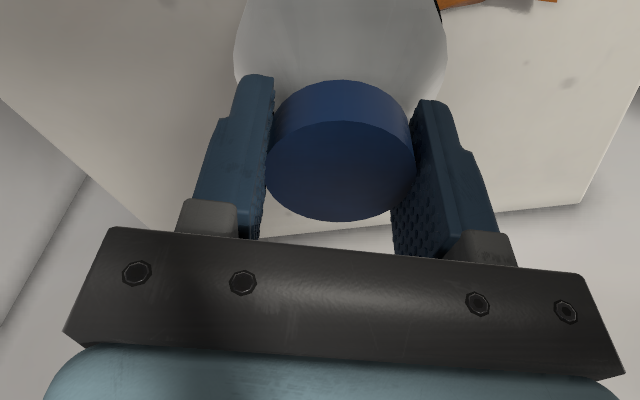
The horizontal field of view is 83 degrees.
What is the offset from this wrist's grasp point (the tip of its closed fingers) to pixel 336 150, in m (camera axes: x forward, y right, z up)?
(-0.027, -0.002, -0.010)

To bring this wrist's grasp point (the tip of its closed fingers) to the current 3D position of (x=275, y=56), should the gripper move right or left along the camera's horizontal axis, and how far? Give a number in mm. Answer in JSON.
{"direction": "left", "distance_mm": 21}

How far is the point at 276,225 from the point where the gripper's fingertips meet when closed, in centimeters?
40.8

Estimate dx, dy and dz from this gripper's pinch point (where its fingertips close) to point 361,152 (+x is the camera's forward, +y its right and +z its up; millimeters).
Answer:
(-27, 5, -11)

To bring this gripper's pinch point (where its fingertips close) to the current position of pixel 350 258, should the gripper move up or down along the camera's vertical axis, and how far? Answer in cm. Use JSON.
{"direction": "down", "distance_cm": 3.6}

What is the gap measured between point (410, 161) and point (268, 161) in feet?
0.136

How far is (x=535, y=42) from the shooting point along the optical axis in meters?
0.294

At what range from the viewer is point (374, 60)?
4.44 inches

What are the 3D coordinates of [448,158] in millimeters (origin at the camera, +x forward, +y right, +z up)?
(100, 36, 11)

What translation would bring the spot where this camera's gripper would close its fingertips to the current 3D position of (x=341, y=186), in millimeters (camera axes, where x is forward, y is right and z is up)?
(-14, 1, -20)

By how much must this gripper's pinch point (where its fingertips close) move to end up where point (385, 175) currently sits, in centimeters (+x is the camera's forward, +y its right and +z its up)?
(-1.9, 1.4, -1.7)

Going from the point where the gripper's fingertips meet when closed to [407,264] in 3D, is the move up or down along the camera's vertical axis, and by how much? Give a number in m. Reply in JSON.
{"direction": "down", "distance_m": 0.037}

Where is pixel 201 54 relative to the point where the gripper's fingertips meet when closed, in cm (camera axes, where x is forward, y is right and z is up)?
(18.5, -10.9, 10.2)

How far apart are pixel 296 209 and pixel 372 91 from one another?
0.047 meters

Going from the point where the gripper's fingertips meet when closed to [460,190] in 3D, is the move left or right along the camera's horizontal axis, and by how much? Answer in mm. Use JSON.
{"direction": "right", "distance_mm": 30}

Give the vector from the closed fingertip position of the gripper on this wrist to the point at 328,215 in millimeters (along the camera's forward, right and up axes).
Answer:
(-2, -3, -30)

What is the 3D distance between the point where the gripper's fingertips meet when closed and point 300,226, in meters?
0.403

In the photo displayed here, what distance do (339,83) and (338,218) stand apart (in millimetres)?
47

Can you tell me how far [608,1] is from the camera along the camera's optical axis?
0.878 feet

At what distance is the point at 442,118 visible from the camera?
0.110 metres
